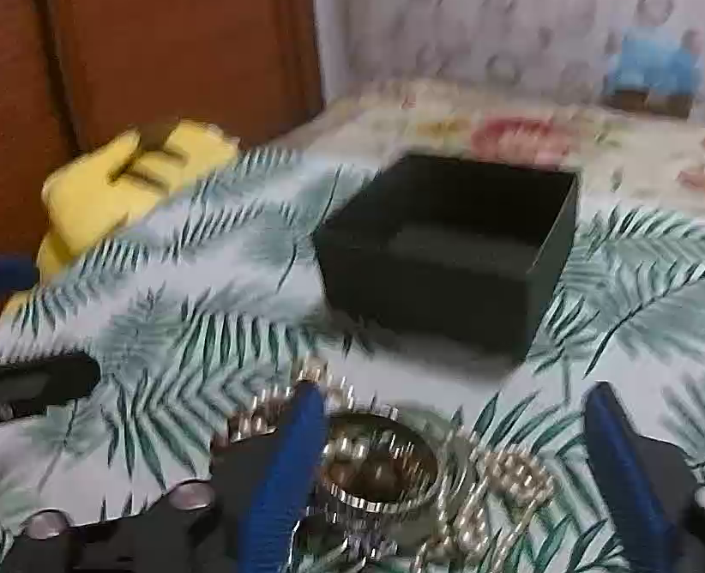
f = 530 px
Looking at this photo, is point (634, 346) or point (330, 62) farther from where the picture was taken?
point (330, 62)
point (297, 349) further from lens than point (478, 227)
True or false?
false
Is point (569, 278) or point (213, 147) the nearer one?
point (569, 278)
